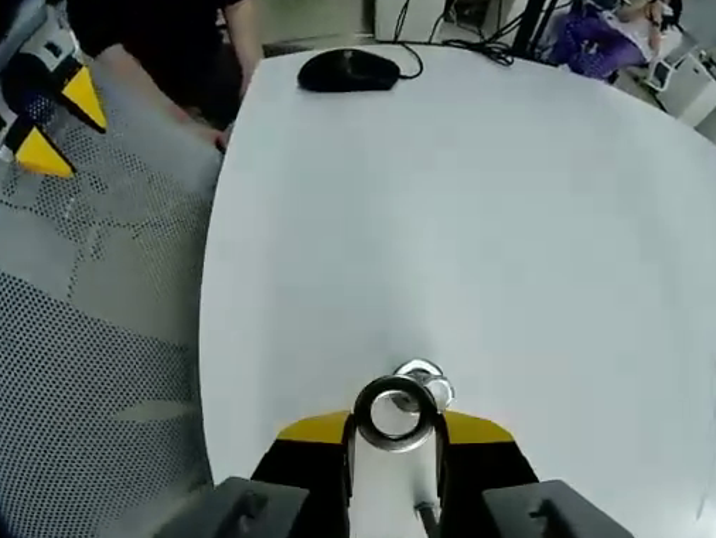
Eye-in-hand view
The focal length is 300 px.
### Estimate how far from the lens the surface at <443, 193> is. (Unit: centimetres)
24.2

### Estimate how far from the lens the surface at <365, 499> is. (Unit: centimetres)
16.6

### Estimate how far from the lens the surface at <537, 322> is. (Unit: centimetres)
20.0

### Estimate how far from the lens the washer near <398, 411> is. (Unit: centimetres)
18.7

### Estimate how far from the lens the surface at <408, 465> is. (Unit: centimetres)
17.4

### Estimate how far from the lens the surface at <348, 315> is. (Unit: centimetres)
21.2

